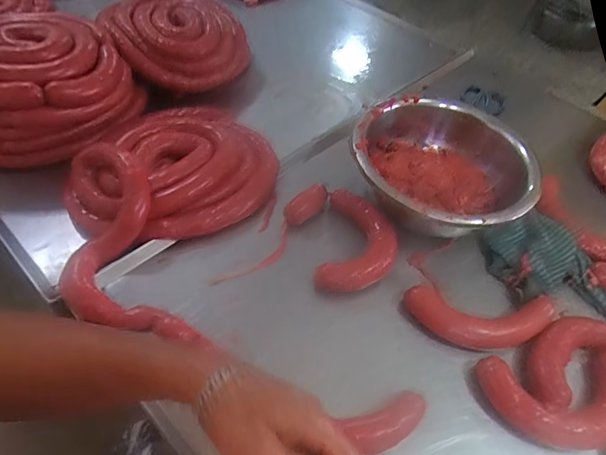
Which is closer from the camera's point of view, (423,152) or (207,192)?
(207,192)

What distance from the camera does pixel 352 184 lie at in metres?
0.802

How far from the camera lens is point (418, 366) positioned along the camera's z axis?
0.527 m

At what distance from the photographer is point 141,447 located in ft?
3.556

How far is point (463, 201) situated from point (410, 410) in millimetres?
348

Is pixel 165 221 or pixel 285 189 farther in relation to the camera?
pixel 285 189

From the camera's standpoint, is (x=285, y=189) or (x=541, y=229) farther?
(x=285, y=189)

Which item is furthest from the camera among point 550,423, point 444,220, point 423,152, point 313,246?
point 423,152

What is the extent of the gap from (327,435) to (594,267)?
53.7 centimetres

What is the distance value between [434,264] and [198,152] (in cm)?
41.4

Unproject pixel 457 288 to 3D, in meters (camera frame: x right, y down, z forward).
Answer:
(0.235, 0.093, 0.621)

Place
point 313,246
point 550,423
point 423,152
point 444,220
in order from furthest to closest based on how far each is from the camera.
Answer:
point 423,152, point 313,246, point 444,220, point 550,423

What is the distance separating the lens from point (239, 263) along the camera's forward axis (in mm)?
598

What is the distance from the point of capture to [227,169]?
65.1 cm

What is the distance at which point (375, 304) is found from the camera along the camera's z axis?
564mm

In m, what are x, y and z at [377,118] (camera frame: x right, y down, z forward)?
(0.129, -0.188, 0.707)

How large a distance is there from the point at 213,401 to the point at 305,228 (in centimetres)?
38.3

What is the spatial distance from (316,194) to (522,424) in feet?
1.334

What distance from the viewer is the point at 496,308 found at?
0.596 m

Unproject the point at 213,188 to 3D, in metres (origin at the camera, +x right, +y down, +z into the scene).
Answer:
(-0.138, -0.059, 0.629)

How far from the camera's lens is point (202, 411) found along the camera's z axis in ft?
0.917

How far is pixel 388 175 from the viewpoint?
26.14 inches

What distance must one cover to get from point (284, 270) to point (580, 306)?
17.48 inches
